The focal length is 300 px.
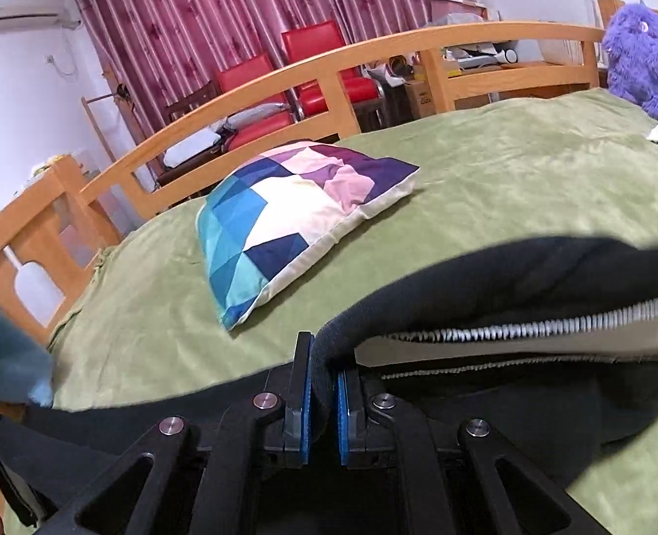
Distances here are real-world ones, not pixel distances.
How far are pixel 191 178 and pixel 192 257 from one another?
0.32 meters

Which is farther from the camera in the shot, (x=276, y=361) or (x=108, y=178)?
(x=108, y=178)

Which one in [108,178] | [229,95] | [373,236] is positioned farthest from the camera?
[108,178]

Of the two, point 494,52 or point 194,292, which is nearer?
point 194,292

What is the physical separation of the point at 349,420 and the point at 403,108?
1.67m

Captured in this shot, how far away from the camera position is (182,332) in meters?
0.42

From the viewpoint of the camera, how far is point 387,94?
137.0cm

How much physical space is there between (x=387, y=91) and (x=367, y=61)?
0.88 meters

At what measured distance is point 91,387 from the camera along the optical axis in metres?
0.39

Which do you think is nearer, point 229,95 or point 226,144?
point 229,95

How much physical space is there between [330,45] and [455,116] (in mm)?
1297

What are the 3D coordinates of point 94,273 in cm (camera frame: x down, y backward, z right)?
(2.0, -75.9, -74.9)

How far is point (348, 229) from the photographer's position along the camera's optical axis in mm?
421

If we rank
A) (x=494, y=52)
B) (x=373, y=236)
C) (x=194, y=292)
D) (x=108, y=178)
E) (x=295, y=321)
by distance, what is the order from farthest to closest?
(x=494, y=52)
(x=108, y=178)
(x=194, y=292)
(x=373, y=236)
(x=295, y=321)

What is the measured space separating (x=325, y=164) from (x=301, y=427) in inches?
16.89

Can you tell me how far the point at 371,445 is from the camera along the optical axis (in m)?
0.07

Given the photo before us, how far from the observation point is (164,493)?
44 mm

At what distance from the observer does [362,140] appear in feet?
2.27

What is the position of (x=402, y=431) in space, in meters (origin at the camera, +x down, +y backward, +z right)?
(0.042, -0.068, 0.019)

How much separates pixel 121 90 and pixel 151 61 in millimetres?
342

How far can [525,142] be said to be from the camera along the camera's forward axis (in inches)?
19.33

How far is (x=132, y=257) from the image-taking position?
2.359 feet

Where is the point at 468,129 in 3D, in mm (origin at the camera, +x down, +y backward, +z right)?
(-312, -584, 317)
